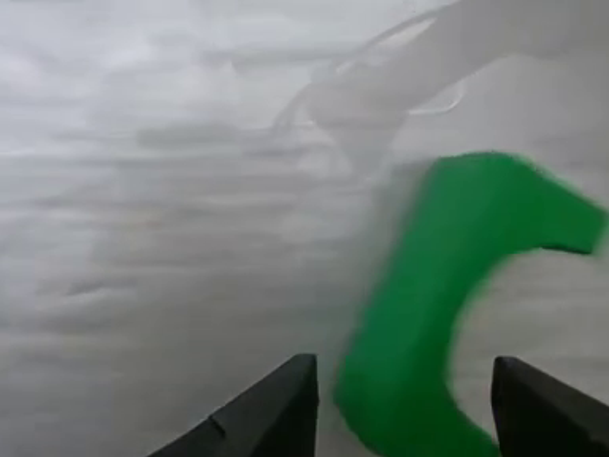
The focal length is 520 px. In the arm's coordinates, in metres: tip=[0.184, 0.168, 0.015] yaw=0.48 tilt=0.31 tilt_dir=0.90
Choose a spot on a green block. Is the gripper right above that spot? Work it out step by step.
Green block: pixel (448, 311)
Spot straight below the gripper: (413, 374)
Offset right in the image ≈ 0.006 m
Offset up in the image ≈ 0.014 m
Image right, in the arm's axes = (cos(yaw), sin(yaw)) = (cos(0.48), sin(0.48)) = (0.887, 0.462)
Image up, in the arm's axes = (-sin(yaw), cos(yaw)) = (-0.462, 0.887)
Move = offset right × image right + offset up × image up = 0.006 × (0.887, 0.462) + 0.014 × (-0.462, 0.887) = (-0.001, 0.015) m
Target = tip + move = (0.184, 0.168) + (-0.001, 0.015) = (0.183, 0.183) m
Distance to move = √((-0.001)² + 0.015²) = 0.015 m
Lined up (within 0.02 m)? 0.015 < 0.02, so yes
